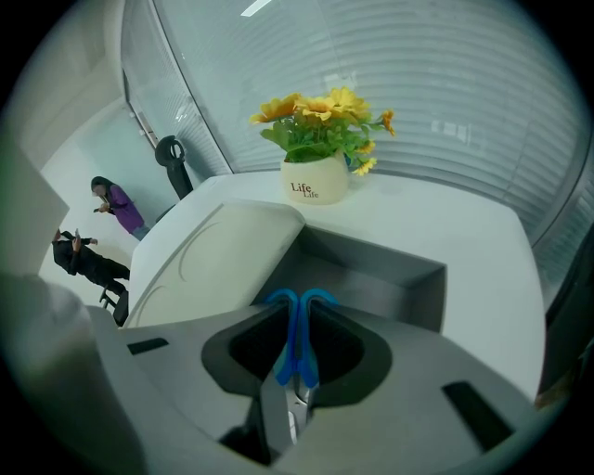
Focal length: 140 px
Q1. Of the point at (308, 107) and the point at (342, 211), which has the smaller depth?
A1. the point at (308, 107)

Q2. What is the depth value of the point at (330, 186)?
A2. about 21.2 cm

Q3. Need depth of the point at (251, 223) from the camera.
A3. about 13.6 cm

